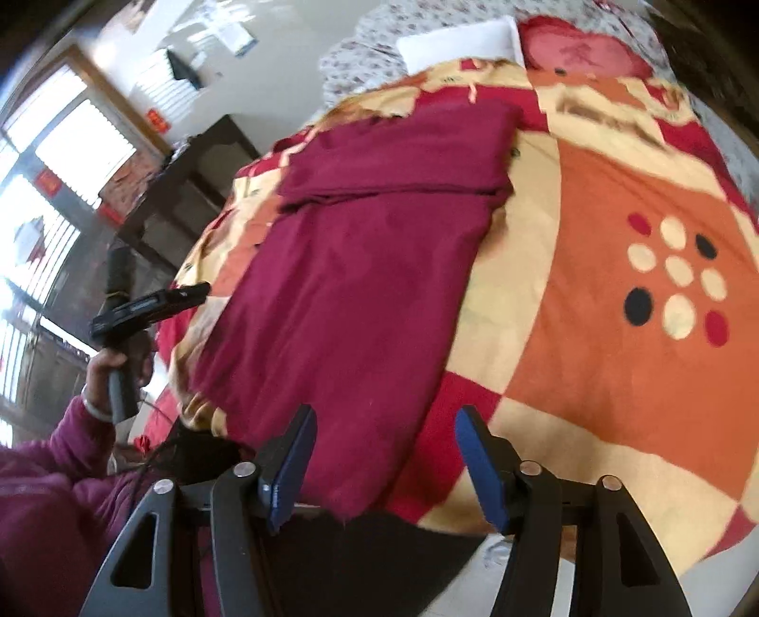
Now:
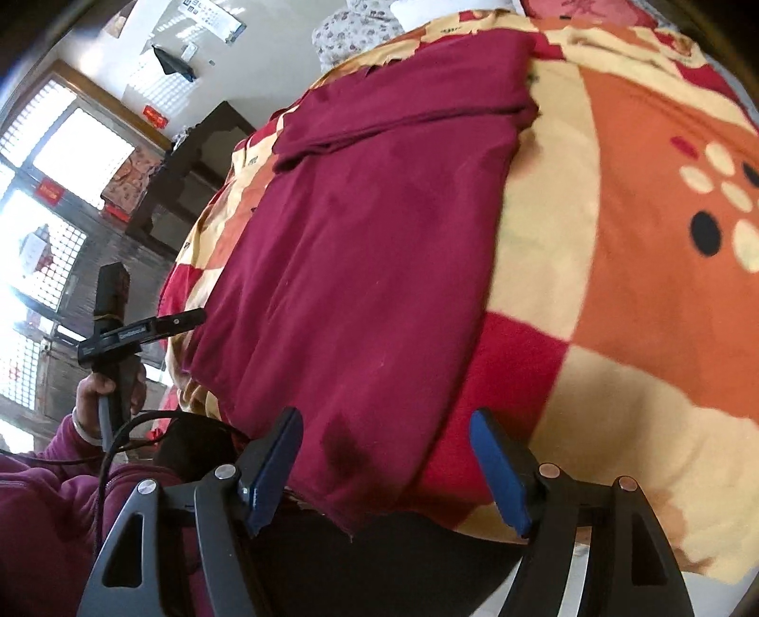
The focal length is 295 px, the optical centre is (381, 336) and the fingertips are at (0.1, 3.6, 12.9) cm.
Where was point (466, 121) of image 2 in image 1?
[450, 198]
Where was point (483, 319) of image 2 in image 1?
[442, 376]
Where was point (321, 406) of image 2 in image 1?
[323, 433]
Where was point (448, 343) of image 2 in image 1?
[416, 393]
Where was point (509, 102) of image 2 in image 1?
[488, 185]
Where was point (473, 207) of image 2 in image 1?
[445, 286]
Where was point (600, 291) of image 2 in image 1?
[534, 357]
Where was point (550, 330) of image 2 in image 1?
[489, 386]
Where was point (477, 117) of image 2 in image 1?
[460, 196]
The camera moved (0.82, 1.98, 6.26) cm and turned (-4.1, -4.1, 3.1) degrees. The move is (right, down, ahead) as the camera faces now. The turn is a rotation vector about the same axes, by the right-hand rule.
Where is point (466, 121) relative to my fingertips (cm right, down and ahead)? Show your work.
Match in image 1: (450, 198)
Lens distortion: too large to triangulate
Estimated depth ~ 20.1 cm
Right of the camera ~ 7.5 cm
Down from the camera ~ -19.1 cm
From the fingertips = (right, down, depth) - fingertips = (7.5, -19.1, 20.1) - (0.1, 3.6, 12.9) = (7.4, -22.7, 7.2) cm
Between the fingers? no
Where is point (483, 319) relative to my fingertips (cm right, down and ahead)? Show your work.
Match in image 1: (442, 376)
Lens distortion: too large to triangulate
Estimated depth ~ 14.6 cm
Right of the camera ~ 5.3 cm
Down from the camera ~ -0.9 cm
From the fingertips = (right, down, depth) - fingertips = (5.3, -0.9, 14.6) - (0.1, 3.6, 12.9) = (5.2, -4.5, 1.7) cm
Between the fingers? no
